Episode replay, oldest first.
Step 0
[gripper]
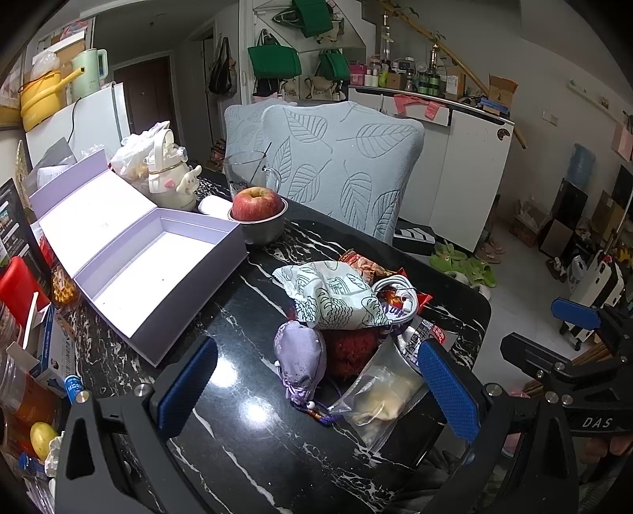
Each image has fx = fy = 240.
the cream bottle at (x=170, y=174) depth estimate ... 39.3 centimetres
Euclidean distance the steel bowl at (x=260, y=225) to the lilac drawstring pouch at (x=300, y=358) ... 21.7 centimetres
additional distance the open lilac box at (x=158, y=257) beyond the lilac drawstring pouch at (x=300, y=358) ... 17.5 centimetres
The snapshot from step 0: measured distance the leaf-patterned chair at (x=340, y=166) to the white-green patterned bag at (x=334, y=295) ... 41.9 centimetres
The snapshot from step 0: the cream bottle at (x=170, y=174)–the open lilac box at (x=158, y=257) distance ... 17.1 centimetres
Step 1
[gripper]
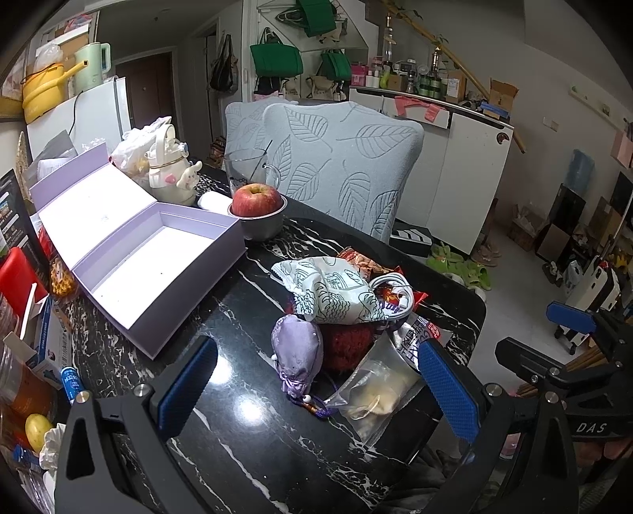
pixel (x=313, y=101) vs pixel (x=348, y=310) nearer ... pixel (x=348, y=310)
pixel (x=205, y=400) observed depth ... 19.7 centimetres
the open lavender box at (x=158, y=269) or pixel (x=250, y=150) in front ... the open lavender box at (x=158, y=269)
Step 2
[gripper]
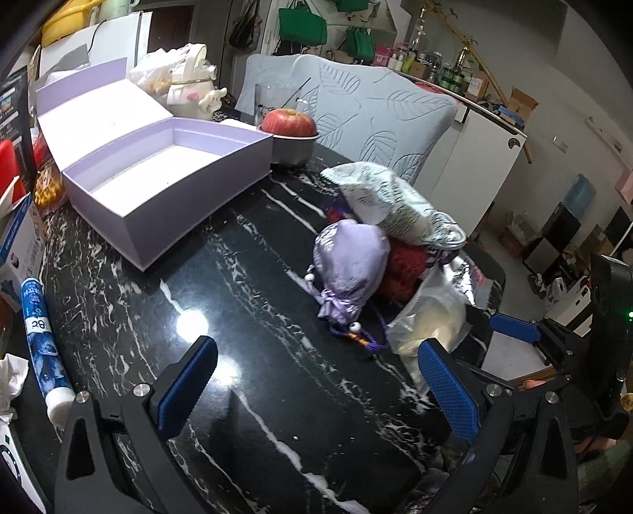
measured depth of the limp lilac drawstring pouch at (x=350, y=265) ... 15.7 centimetres
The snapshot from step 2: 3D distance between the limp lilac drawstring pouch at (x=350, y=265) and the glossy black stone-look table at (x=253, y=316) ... 7.9 centimetres
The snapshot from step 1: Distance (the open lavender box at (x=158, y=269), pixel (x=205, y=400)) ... 22.9 centimetres
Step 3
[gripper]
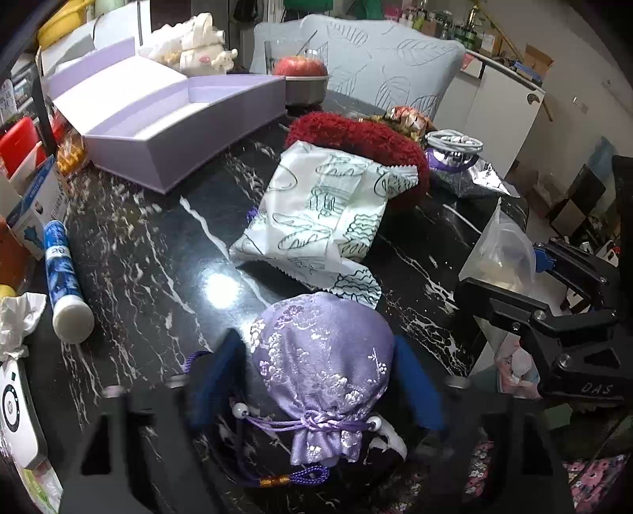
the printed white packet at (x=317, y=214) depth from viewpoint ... 12.3 centimetres
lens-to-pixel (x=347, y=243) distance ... 11.5 centimetres
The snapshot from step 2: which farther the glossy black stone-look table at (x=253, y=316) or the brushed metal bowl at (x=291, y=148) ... the brushed metal bowl
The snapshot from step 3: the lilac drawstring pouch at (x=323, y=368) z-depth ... 8.4 centimetres
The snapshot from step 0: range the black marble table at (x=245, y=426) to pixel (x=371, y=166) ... 51.0 centimetres
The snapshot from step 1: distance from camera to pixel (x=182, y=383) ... 7.2 centimetres
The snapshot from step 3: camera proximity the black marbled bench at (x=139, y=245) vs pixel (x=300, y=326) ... pixel (x=300, y=326)
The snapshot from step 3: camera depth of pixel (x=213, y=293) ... 13.5 centimetres
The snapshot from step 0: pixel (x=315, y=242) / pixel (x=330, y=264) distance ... 16.6 centimetres
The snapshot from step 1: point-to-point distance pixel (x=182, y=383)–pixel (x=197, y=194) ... 56.6 centimetres
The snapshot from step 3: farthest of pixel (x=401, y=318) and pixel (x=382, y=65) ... pixel (x=382, y=65)
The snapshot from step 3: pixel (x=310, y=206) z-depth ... 12.4 centimetres
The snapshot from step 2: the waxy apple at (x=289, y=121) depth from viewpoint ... 27.9 centimetres
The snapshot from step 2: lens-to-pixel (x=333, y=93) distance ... 49.5 centimetres
